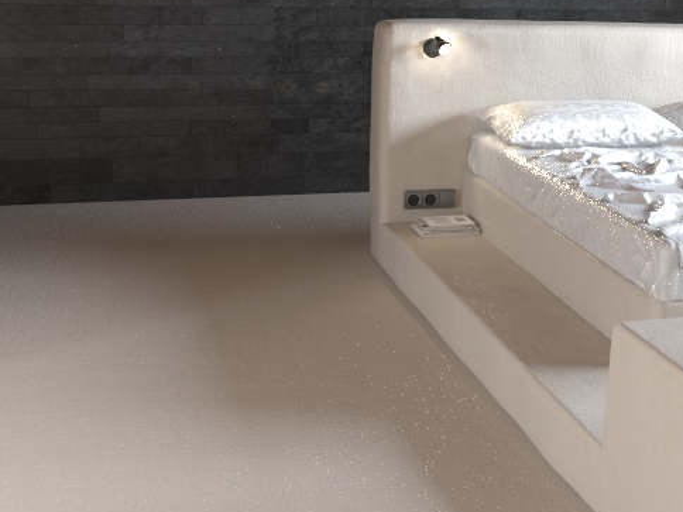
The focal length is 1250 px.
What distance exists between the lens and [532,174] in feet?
16.3

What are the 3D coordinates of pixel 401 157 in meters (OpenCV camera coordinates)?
(0.27, -0.45, 5.67)

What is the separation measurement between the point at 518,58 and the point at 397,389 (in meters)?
2.00

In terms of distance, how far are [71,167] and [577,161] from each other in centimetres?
297

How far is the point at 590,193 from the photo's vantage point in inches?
178

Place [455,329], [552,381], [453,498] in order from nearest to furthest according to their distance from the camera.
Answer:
1. [453,498]
2. [552,381]
3. [455,329]

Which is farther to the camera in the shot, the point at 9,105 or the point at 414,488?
the point at 9,105

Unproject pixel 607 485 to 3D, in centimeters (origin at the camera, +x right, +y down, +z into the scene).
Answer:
(73, 63, 341)

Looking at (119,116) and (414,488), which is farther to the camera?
(119,116)

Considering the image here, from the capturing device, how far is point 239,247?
6054 mm

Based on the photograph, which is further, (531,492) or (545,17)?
(545,17)

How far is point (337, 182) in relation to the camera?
7168mm

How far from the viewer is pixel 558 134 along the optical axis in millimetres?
5300

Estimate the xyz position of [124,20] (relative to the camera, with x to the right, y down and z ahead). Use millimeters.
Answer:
(-1129, -1235, 6632)

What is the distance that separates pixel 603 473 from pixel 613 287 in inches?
37.8

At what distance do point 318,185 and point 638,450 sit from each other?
4.14 m

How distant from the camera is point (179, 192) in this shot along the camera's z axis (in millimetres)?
6959

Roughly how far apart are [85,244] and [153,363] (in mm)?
1631

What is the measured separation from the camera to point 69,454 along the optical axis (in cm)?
384

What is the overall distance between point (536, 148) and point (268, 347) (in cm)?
149

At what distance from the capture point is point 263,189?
7071 mm

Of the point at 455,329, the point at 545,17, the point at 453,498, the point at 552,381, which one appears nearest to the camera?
the point at 453,498

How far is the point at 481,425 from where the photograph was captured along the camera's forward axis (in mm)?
4070
